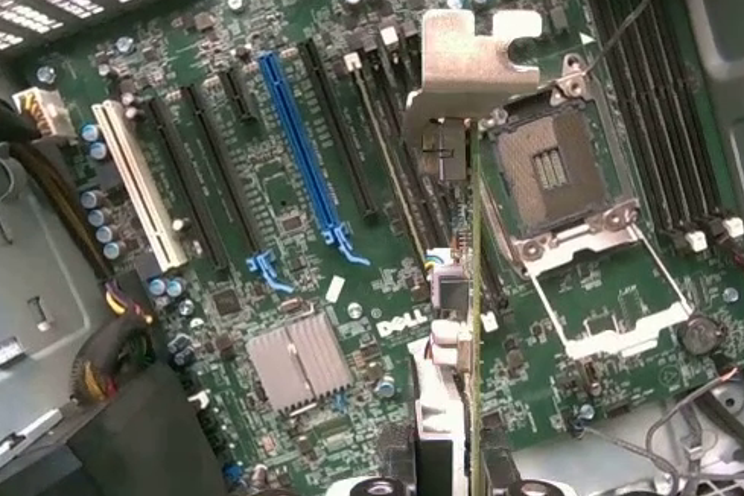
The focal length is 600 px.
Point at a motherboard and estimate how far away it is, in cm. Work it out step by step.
Position in the image: (253, 180)
Endpoints: (142, 280), (700, 78)
Size in the image = √((700 − 142)² + (280 − 78)²) = 593 px
True size ≈ 30.7 cm
Depth = focal length × true size / size in the image = 600 × 30.7 / 593 = 31.1 cm
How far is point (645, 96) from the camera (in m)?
0.305
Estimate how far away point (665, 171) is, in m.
0.311
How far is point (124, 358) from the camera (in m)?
0.264
